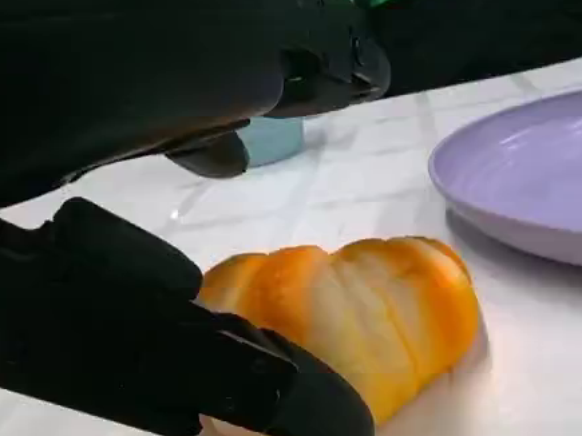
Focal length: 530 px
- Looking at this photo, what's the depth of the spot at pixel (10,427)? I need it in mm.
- 194 millimetres
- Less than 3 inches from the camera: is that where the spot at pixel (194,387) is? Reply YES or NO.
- NO
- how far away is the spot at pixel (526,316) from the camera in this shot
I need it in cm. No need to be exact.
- 18 centimetres
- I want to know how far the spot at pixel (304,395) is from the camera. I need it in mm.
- 104 millimetres
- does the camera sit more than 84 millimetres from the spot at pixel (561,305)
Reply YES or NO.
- YES
